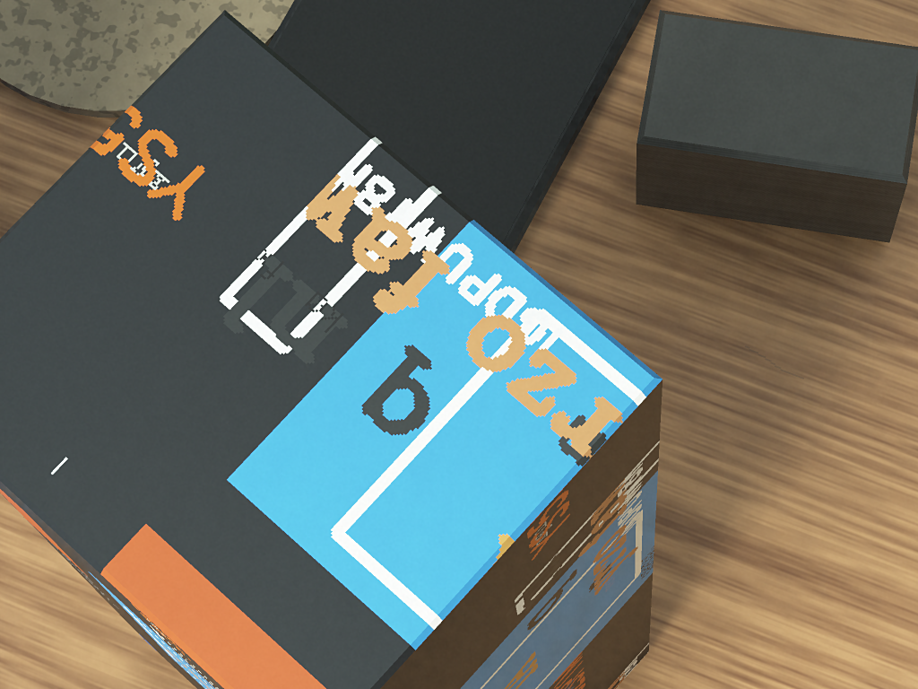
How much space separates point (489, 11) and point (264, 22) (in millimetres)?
50

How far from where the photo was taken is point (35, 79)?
58.4 centimetres

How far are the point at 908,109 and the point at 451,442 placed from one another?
21.7cm

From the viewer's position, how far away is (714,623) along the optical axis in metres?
0.546

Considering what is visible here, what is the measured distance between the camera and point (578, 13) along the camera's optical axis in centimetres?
57.7

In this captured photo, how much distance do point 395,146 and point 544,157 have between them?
1.26 inches

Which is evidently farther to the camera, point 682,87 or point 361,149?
point 682,87

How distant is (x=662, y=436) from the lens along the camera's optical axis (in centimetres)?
55.7

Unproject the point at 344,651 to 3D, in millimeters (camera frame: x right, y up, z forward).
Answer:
(-15, -39, 338)

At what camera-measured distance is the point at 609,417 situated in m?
0.345

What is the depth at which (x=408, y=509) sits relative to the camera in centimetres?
34.3

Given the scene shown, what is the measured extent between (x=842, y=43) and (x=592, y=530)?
0.186 metres

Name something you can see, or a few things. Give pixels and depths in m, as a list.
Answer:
- block (777,126): 0.533 m

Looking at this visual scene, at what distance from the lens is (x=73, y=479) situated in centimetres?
34.6

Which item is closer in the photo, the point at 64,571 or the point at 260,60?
the point at 260,60

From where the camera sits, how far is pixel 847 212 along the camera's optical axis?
0.552 meters

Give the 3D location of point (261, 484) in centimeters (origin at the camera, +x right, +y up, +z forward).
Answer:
(-2.6, -1.8, 34.5)

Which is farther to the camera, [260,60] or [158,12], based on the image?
[158,12]
